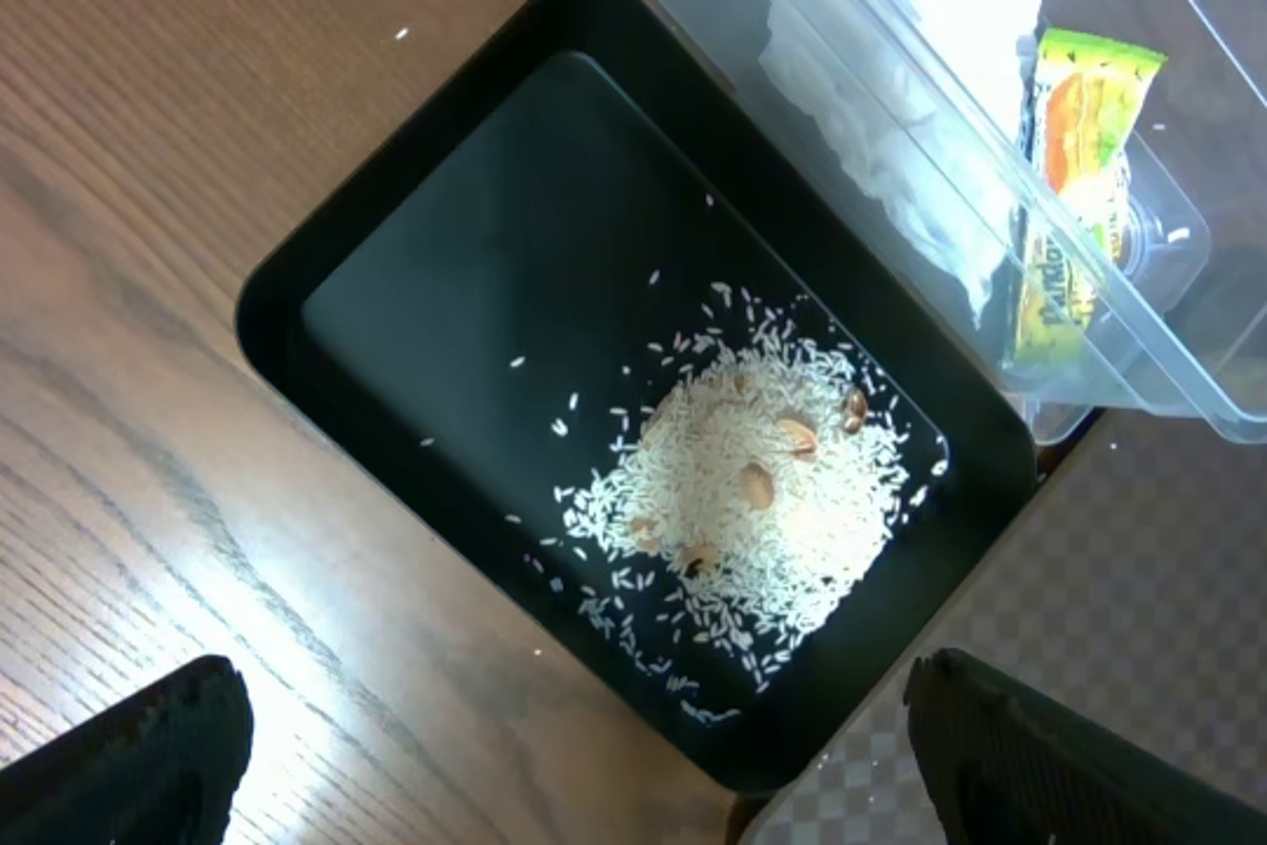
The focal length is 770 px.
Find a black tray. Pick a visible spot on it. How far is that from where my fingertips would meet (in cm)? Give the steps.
Where the fingertips would meet: pixel (566, 695), depth ≈ 9.5 cm
Black tray: pixel (580, 174), depth ≈ 30.8 cm
Ahead = object depth - fingertip depth = 30.8 - 9.5 = 21.3 cm
Right of the fingertips ≈ 0.4 cm
Down from the fingertips ≈ -13.5 cm
Total distance = √(ahead² + right² + down²) = √(21.3² + 0.4² + (-13.5)²) = 25.2 cm
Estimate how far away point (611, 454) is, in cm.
31.2
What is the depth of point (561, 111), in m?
0.306
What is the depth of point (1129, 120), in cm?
31.4
